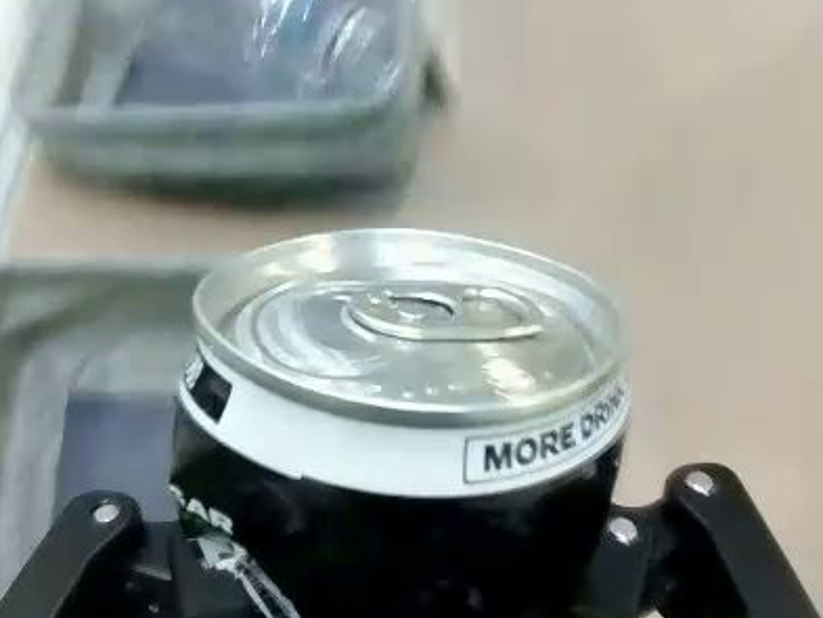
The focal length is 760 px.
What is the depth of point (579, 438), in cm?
8.8
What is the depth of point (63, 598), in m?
0.088
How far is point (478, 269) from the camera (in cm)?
11.9
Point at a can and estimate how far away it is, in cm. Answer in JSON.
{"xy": [398, 426], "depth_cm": 8.5}
